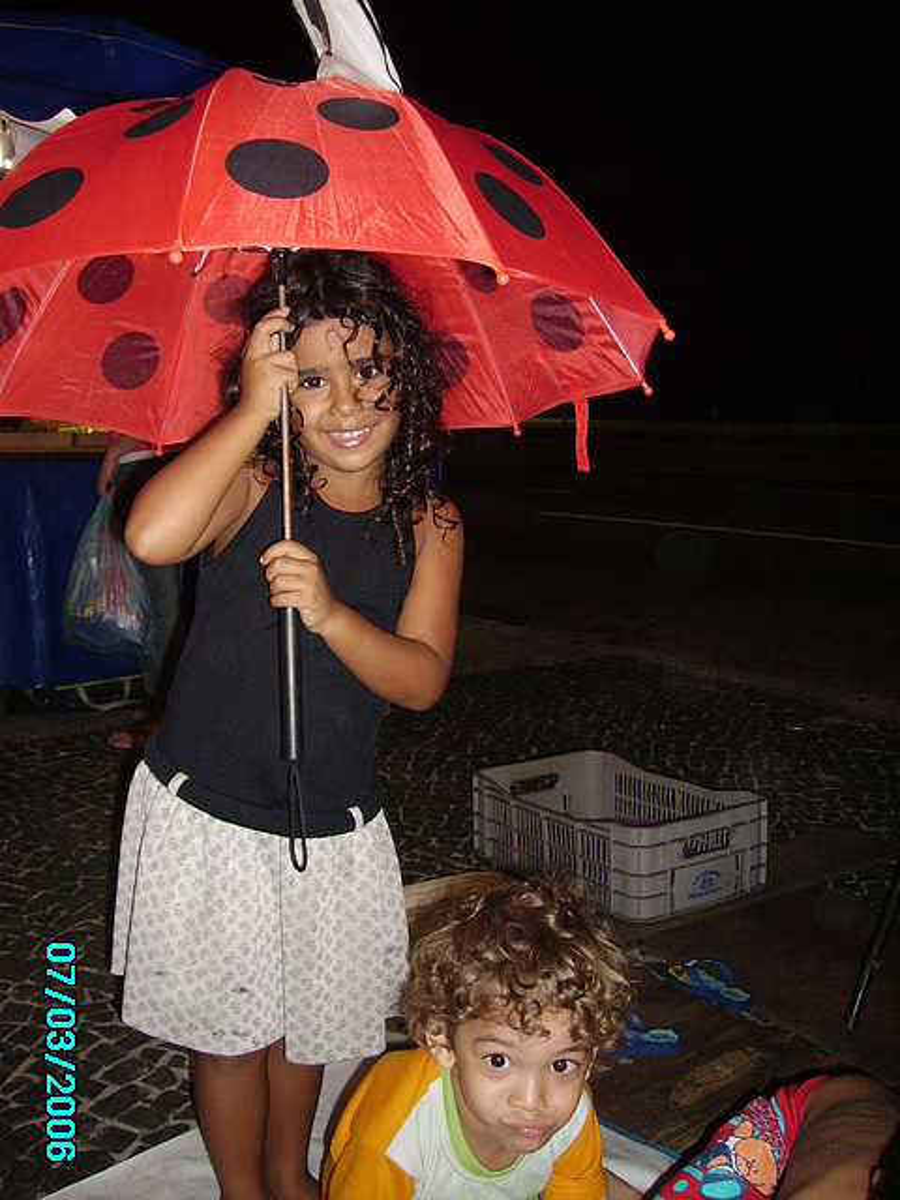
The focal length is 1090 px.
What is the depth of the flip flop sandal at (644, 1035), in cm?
281.2
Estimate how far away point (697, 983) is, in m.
3.102
